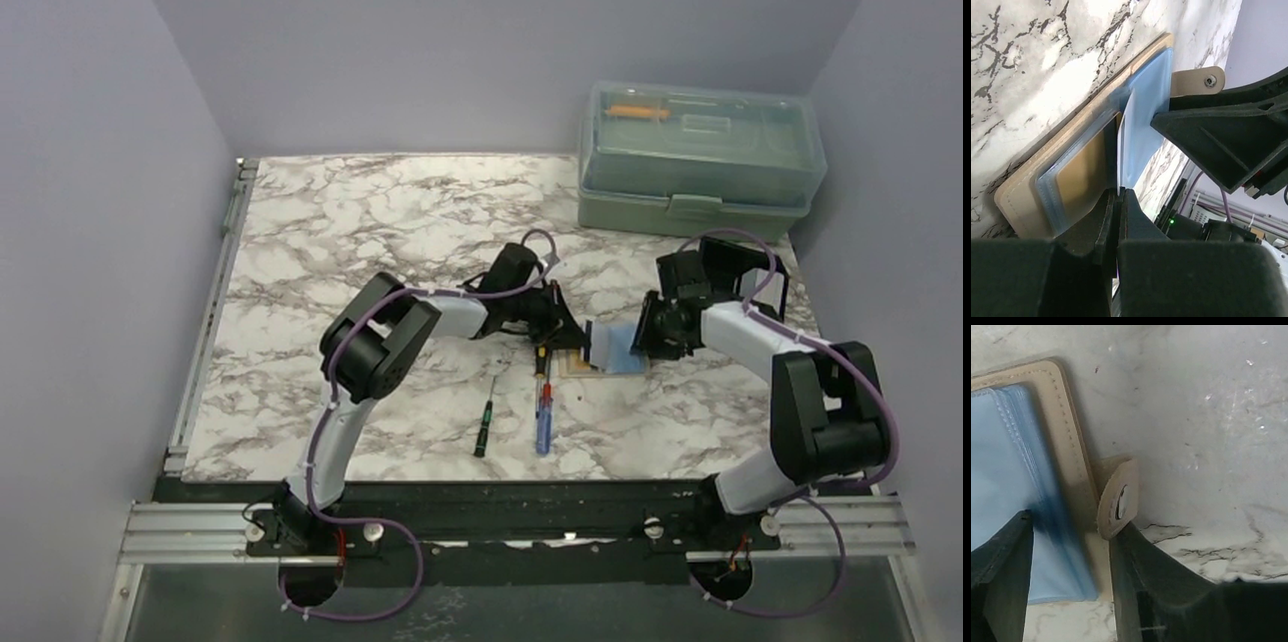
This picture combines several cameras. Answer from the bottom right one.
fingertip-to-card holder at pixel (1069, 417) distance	0.04 m
